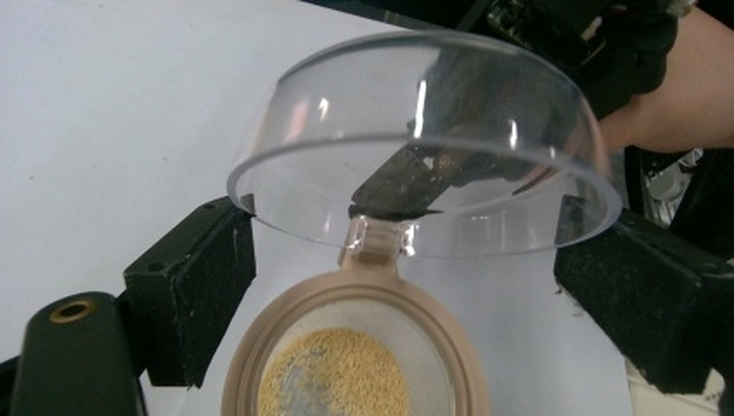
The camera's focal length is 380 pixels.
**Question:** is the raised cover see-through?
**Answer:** yes, it's clear

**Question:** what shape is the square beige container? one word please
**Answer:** round

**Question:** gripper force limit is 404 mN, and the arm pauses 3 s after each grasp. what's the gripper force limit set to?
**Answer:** 404 mN

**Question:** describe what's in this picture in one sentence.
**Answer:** a gripper's black jaws are on either side of a clear, round plastic cover that's tilted up above a beige round container with small yellowish grains in it, on a white surface.

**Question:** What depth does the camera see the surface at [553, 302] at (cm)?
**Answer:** 24.2

